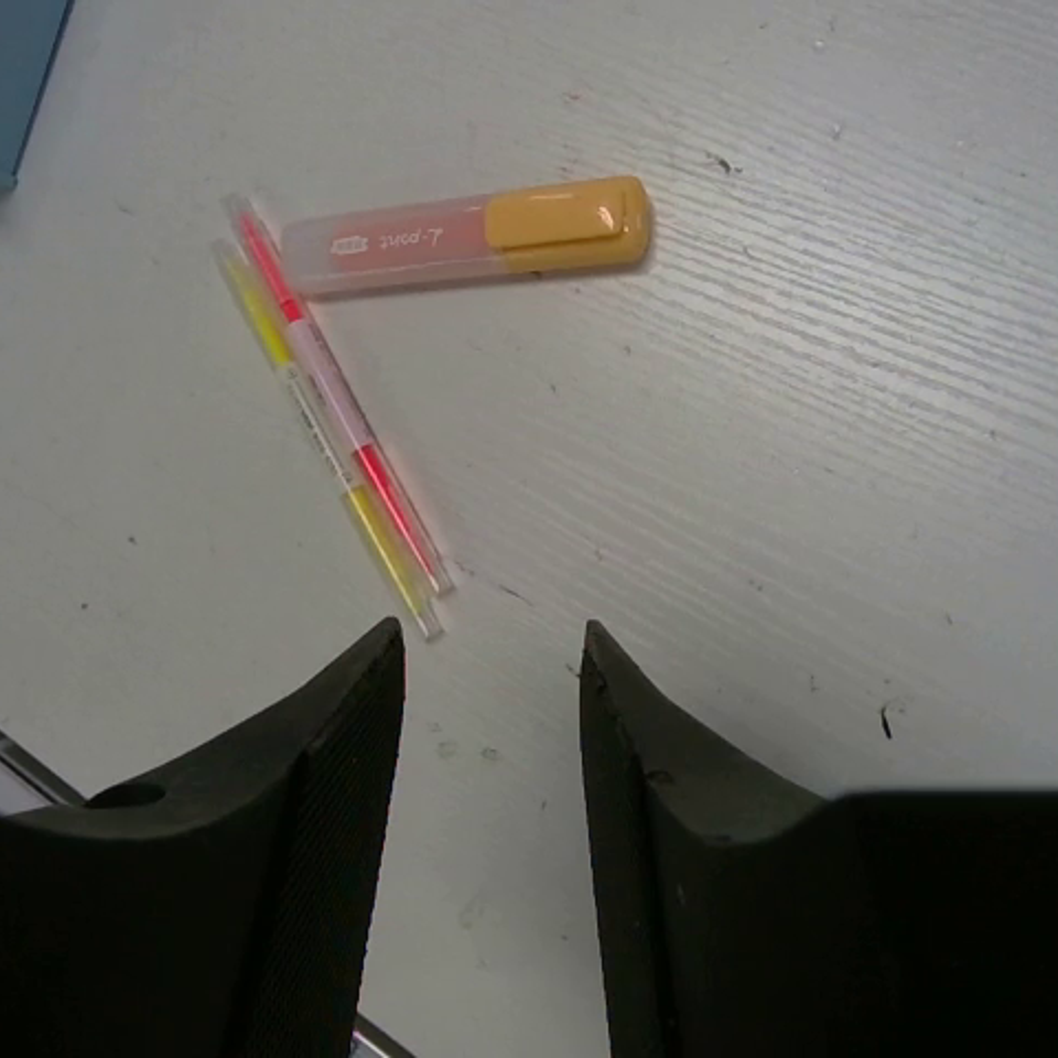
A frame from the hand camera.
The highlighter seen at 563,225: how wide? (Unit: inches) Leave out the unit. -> 0.9
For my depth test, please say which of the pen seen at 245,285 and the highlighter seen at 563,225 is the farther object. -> pen
